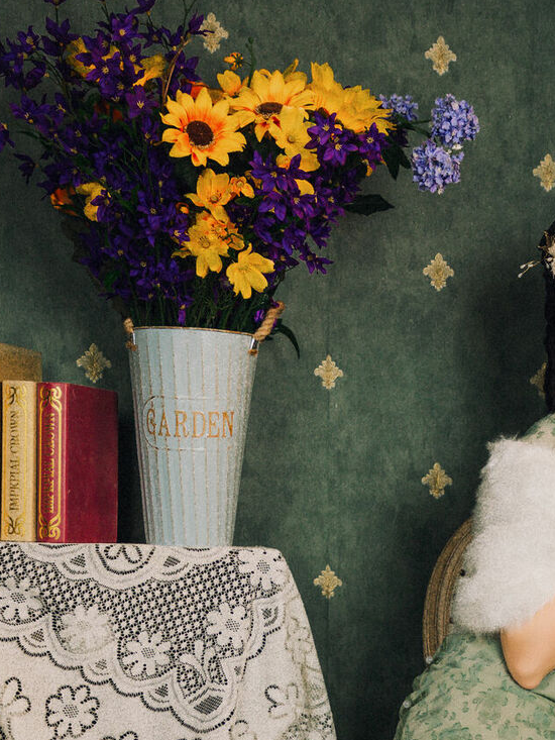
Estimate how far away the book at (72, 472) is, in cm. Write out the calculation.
Edge pixels: (77, 384), (76, 542)
Real size ~ 21.9 cm
Apparent size = sqrt((77 - 76)**2 + (542 - 384)**2) = 158 px
Focal length ~ 1980 px
Distance from the camera = focal length * real size / apparent size = 1980 * 21.9 / 158 = 274.4 cm
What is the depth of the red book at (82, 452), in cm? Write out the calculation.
Edge pixels: (79, 384), (77, 542)
Real size ~ 21.8 cm
Apparent size = sqrt((79 - 77)**2 + (542 - 384)**2) = 158 px
Distance from the camera = focal length * real size / apparent size = 1980 * 21.8 / 158 = 273.2 cm
